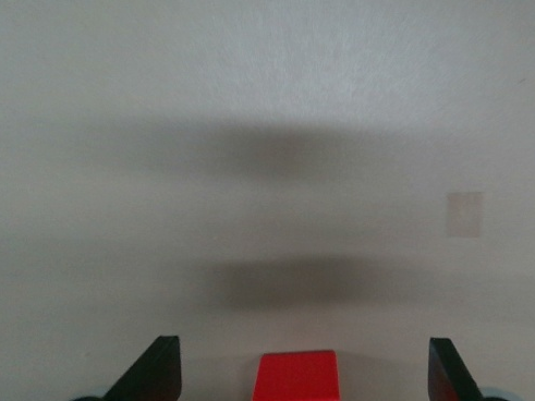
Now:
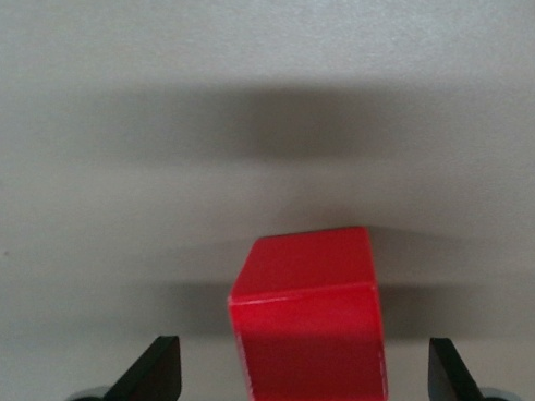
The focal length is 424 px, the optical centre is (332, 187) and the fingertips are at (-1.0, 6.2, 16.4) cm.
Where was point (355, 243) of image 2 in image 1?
[327, 364]
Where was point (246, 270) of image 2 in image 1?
[259, 382]
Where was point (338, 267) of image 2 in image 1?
[316, 386]
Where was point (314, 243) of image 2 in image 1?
[301, 363]
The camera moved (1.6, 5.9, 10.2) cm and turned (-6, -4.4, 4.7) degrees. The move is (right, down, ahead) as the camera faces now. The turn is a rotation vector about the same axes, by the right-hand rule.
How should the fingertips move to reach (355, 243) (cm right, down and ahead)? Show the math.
In image 1: (327, 364)
Lens distortion: small
Corrected for the turn = (327, 364) rotated by (6, 4.4, -4.7) degrees = (371, 313)
Shift in y = 313 - 243 = 70 px
Pixels from centre = 313 - 187 = 126 px
Depth = (focal length * move down - pixels from centre * move ahead) / shift = (424 * 5.9 - 126 * 10.2) / 70 = (2501.6 - 1285.2) / 70 = 1216.4 / 70 = 17.4 cm
Right of the camera = (x - centre x) * depth / focal length = (355 - 332) * 17.4 / 424 = 0.9 cm
Down from the camera = (y - centre y) * depth / focal length = (243 - 187) * 17.4 / 424 = 2.3 cm
From the fingertips = (right, down, depth) - fingertips = (0.9, 2.3, 17.4) - (-1.0, 6.2, 16.4) = (1.9, -3.9, 1.0) cm
Would the fingertips close on that exact spot? no
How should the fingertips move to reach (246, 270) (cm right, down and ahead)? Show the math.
In image 1: (259, 382)
Lens distortion: small
Corrected for the turn = (259, 382) rotated by (6, 4.4, -4.7) degrees = (308, 333)
Shift in y = 333 - 270 = 63 px
Pixels from centre = 333 - 187 = 146 px
Depth = (focal length * move down - pixels from centre * move ahead) / shift = (424 * 5.9 - 146 * 10.2) / 63 = (2501.6 - 1489.2) / 63 = 1012.4 / 63 = 16.1 cm
Right of the camera = (x - centre x) * depth / focal length = (246 - 332) * 16.1 / 424 = -3.3 cm
Down from the camera = (y - centre y) * depth / focal length = (270 - 187) * 16.1 / 424 = 3.2 cm
From the fingertips = (right, down, depth) - fingertips = (-3.3, 3.2, 16.1) - (-1.0, 6.2, 16.4) = (-2.3, -3.0, -0.3) cm
Would the fingertips close on that exact spot? no
